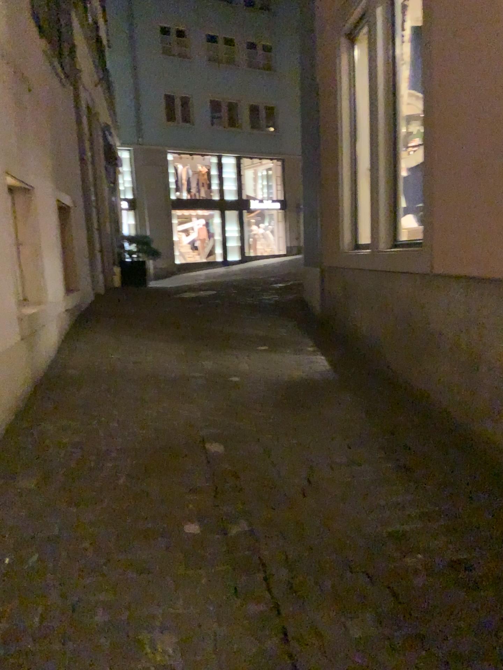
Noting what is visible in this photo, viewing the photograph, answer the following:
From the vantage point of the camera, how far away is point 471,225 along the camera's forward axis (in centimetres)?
291

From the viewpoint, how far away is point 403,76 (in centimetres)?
424

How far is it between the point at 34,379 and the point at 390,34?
12.7 feet

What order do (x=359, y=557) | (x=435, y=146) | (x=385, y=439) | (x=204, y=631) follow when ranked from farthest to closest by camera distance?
(x=435, y=146) → (x=385, y=439) → (x=359, y=557) → (x=204, y=631)

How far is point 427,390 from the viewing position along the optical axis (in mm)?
3512

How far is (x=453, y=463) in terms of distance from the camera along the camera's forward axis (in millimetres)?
2789

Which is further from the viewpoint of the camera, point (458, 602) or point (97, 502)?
point (97, 502)

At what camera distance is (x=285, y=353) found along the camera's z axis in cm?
491

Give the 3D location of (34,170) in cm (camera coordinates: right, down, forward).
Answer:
(-178, -130, 459)

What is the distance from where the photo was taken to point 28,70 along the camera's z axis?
14.7 ft

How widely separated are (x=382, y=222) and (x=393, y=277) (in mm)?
618

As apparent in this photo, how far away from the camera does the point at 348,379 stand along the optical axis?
413cm

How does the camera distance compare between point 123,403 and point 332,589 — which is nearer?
point 332,589

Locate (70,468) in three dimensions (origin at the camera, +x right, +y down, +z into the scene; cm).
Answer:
(-94, 74, 292)

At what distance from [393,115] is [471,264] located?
1.93 meters

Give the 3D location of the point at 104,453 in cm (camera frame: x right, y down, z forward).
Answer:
(-81, 70, 310)

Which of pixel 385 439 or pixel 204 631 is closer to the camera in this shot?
pixel 204 631

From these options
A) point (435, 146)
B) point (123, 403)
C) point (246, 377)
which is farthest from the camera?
point (246, 377)

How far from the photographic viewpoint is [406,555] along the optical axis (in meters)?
2.13

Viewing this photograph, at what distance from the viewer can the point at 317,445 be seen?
312 centimetres

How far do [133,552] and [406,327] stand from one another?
239 centimetres

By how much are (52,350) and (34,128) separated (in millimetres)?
1881

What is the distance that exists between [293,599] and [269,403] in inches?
74.5
